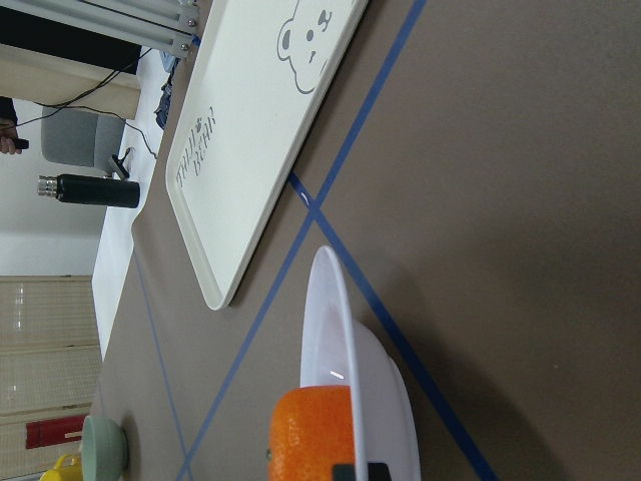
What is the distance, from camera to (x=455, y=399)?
25.1cm

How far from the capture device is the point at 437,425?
26.0 centimetres

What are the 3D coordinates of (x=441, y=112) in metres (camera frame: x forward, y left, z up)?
(0.268, -0.069, 0.073)

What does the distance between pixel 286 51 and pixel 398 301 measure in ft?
0.821

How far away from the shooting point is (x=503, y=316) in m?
0.230

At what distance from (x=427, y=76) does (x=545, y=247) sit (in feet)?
0.414

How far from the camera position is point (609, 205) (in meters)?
0.193

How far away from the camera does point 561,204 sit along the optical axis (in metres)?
0.210

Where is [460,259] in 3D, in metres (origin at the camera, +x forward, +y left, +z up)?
(0.253, -0.076, -0.011)

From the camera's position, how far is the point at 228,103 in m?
0.506

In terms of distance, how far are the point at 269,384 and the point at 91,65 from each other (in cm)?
117.6

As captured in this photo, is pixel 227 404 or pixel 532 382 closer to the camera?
pixel 532 382

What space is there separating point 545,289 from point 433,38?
160mm

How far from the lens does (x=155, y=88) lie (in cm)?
113.8

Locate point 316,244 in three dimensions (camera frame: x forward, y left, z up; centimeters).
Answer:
(36.4, 0.4, -0.4)

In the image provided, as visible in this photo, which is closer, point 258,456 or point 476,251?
point 476,251

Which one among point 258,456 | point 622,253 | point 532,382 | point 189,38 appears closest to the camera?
point 622,253

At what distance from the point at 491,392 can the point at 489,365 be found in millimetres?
13

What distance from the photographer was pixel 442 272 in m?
0.263

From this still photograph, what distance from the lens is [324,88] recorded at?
350 millimetres

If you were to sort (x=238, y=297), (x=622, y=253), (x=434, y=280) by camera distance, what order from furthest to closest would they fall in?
(x=238, y=297)
(x=434, y=280)
(x=622, y=253)

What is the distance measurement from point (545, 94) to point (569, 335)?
11.1 centimetres

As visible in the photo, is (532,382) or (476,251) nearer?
(532,382)
